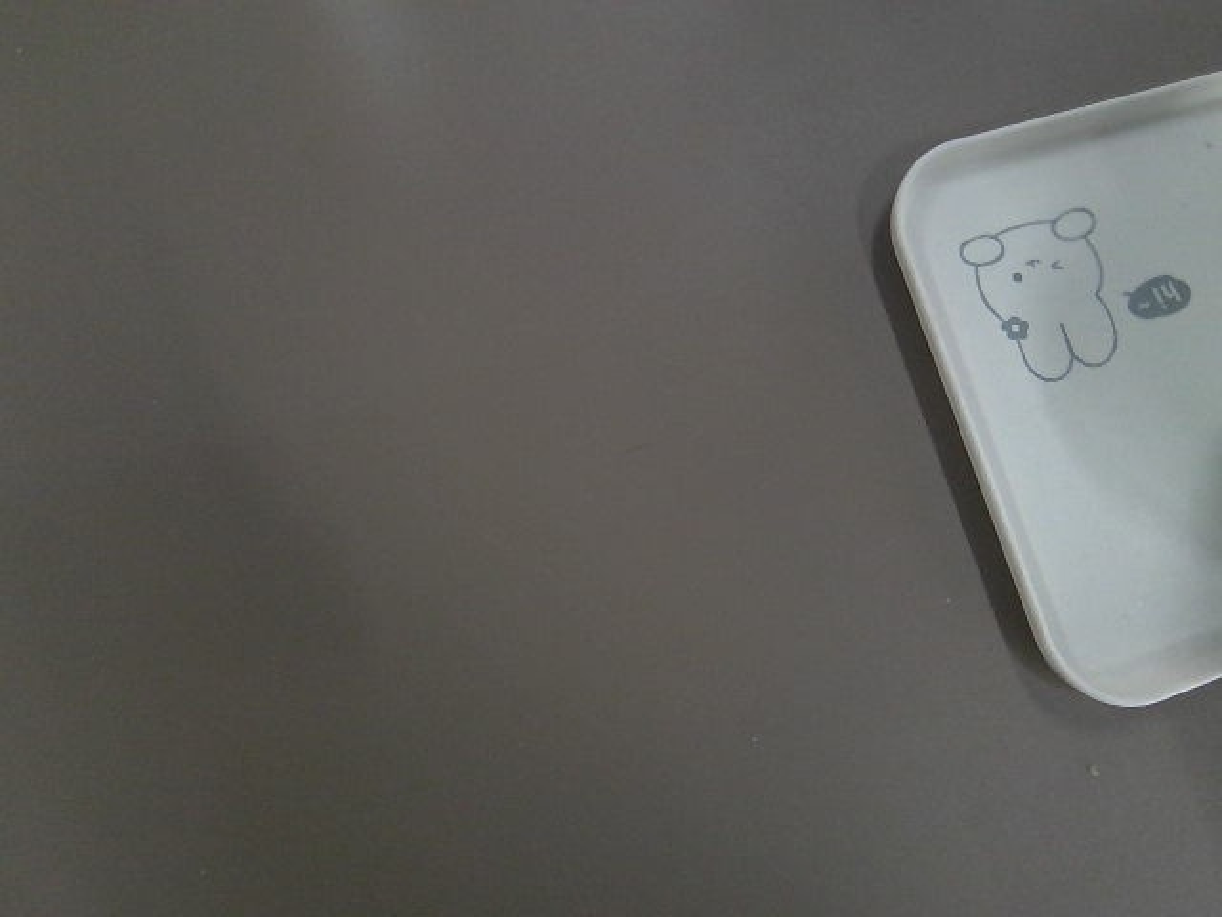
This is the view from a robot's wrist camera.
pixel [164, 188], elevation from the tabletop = 0.0 cm
